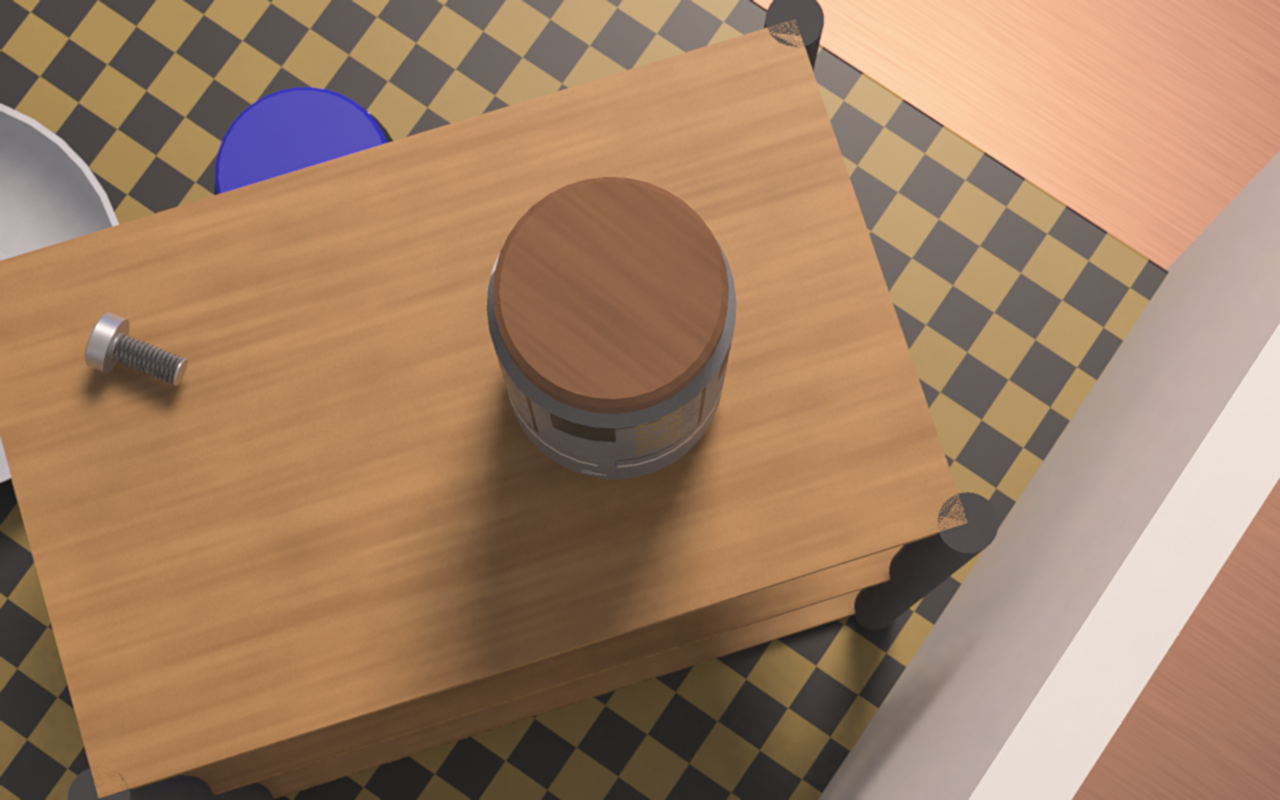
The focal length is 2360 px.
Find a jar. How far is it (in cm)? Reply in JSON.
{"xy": [612, 326], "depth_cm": 65.4}
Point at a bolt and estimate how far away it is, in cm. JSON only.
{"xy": [130, 351], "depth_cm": 76.9}
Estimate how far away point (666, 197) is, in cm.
66.1
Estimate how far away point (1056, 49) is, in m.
2.046
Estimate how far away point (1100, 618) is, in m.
0.564
